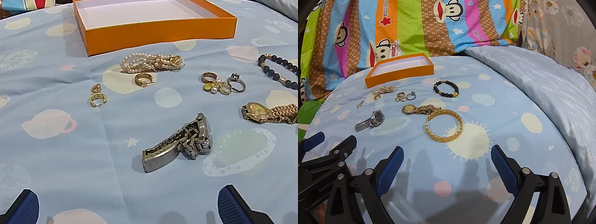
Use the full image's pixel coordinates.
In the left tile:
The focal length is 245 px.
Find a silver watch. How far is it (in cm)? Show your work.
Location: (178, 143)
Endpoints: (145, 172), (209, 129)
Size in pixels = sqrt((209 - 145)^2 + (172 - 129)^2) = 77 px
Actual size ≈ 5.4 cm
Depth = focal length * actual size / size in pixels = 245 * 5.4 / 77 = 17.2 cm
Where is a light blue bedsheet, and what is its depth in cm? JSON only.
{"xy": [7, 141], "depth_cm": 18.4}
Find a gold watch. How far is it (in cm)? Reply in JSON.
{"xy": [268, 115], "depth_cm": 18.6}
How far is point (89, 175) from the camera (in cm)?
15.9
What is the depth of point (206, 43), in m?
0.286
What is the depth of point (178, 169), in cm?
15.8
